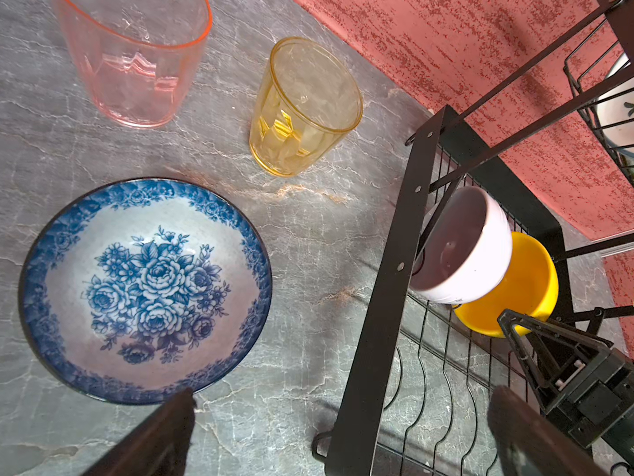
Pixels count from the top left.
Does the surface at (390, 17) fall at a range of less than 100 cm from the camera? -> Yes.
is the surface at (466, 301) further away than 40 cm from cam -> No.
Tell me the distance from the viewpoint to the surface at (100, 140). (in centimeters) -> ~23.6 cm.
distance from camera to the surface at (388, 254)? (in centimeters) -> ~29.1 cm.
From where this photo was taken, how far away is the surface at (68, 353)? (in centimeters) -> ~15.5 cm.
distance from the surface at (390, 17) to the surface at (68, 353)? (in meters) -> ~0.495 m.
